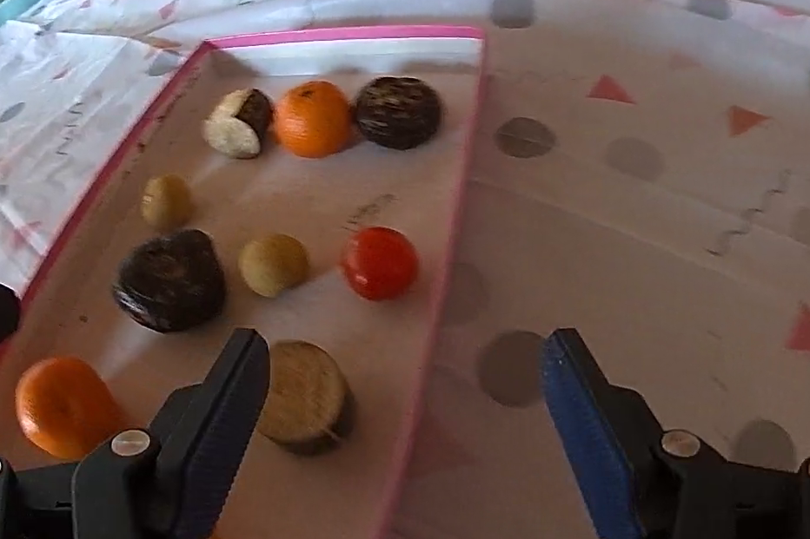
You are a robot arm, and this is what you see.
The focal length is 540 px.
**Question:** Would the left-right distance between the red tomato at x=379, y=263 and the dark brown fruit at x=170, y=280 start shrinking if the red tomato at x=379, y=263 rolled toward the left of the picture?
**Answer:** yes

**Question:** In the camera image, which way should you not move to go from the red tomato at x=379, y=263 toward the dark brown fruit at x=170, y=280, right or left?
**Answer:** right

